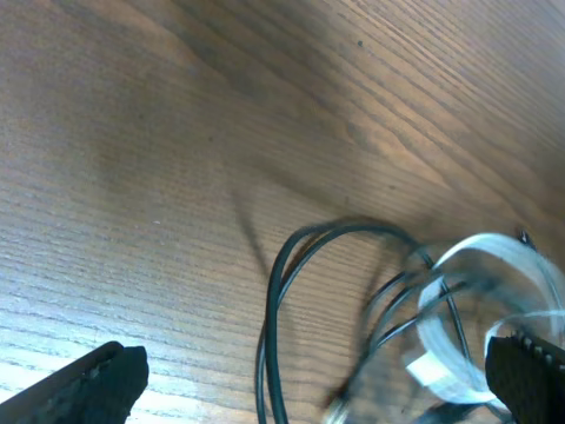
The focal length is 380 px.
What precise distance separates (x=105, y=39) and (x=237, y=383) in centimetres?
19.4

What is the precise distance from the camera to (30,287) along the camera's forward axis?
182 millimetres

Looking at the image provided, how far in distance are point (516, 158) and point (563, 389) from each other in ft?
1.013

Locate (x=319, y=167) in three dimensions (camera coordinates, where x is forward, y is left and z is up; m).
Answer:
(0.240, -0.024, 0.028)

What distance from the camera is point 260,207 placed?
0.225m

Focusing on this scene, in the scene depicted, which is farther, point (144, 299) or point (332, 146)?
point (332, 146)

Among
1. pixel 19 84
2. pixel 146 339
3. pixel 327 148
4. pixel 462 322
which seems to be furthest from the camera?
pixel 462 322

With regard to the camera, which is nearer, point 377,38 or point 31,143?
point 31,143

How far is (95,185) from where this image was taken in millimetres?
191

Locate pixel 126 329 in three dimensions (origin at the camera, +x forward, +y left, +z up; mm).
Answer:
(198, 78, -59)

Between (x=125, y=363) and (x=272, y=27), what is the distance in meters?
0.199

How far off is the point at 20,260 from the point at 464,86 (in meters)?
0.307

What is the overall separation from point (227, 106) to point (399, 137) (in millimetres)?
124

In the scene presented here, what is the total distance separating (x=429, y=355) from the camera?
11.19 inches

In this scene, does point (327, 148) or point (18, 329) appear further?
point (327, 148)

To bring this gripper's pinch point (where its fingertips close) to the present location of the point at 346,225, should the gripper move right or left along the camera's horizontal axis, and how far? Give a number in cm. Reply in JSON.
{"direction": "right", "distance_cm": 3.5}

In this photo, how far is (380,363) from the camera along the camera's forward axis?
10.46 inches

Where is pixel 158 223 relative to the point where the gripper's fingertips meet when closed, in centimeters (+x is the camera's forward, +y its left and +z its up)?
(10.8, 7.1, 2.8)

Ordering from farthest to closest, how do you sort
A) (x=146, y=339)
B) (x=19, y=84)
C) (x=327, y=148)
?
1. (x=327, y=148)
2. (x=146, y=339)
3. (x=19, y=84)

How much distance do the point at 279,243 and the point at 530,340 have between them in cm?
16.4

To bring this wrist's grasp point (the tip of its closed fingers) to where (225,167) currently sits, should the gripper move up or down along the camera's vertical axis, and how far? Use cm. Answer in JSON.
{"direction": "up", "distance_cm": 5.9}

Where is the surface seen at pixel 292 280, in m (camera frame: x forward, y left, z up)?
(0.235, -0.007, -0.042)

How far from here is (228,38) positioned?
0.214 metres

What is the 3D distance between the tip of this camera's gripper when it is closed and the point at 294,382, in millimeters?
161

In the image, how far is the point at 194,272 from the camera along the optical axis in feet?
0.693

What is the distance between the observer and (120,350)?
85 millimetres

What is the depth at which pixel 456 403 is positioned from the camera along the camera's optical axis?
0.976 ft
